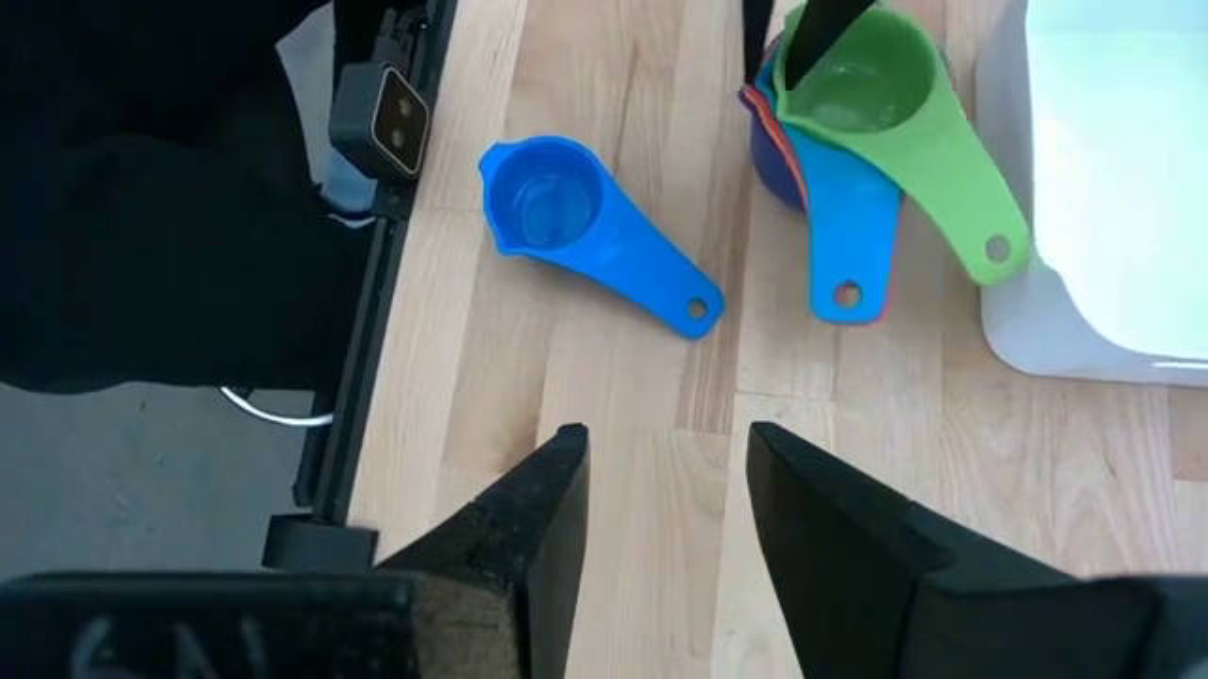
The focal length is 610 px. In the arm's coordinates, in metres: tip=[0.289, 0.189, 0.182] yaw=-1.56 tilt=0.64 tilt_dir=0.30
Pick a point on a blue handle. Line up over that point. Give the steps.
Blue handle: at (852, 246)
Going straight down, the gripper lands at: (711, 479)
Offset right in the image ≈ 0.061 m
Offset up in the image ≈ 0.088 m
Image right, in the arm's axes = (cos(yaw), sin(yaw)) = (cos(-1.56), sin(-1.56)) = (0.011, -1.000)
Image up, in the arm's axes = (-sin(yaw), cos(yaw)) = (1.000, 0.011)
Move = offset right × image right + offset up × image up = 0.061 × (0.011, -1.000) + 0.088 × (1.000, 0.011) = (0.089, -0.060) m
Target = tip + move = (0.289, 0.189) + (0.089, -0.060) = (0.378, 0.129) m
Length of the move = √(0.089² + (-0.060)²) = 0.107 m
Lined up already (within 0.02 m)? 0.107 ≥ 0.02, so no
